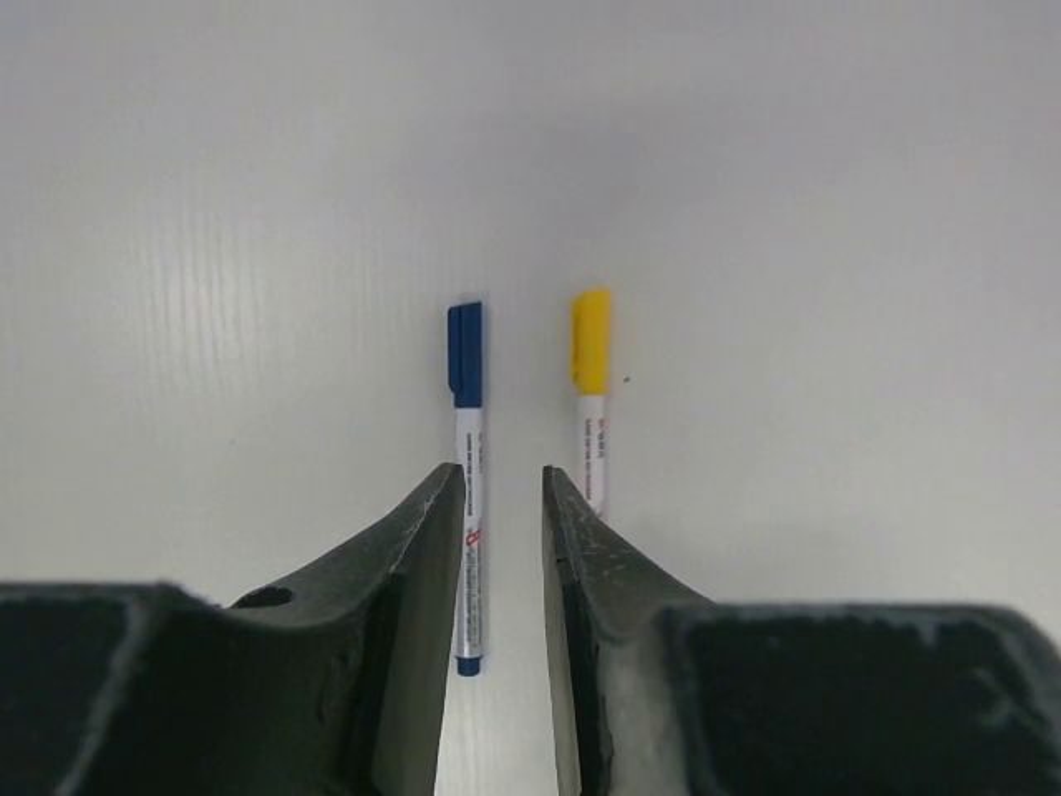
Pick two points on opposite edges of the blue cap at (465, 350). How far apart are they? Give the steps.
Physical span ≈ 3.8 cm
Edge pixels: (465, 304), (465, 407)
Span in the image = 407 - 304 = 103 px
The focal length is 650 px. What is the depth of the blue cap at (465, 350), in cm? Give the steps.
Distance = focal length * physical span / span in the image = 650 * 3.8 / 103 = 24.0 cm
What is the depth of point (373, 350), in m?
0.247
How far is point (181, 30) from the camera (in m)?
0.243
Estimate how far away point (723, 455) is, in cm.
26.2
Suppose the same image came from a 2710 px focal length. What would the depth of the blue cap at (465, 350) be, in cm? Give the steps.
Distance = focal length * physical span / span in the image = 2710 * 3.8 / 103 = 100.0 cm
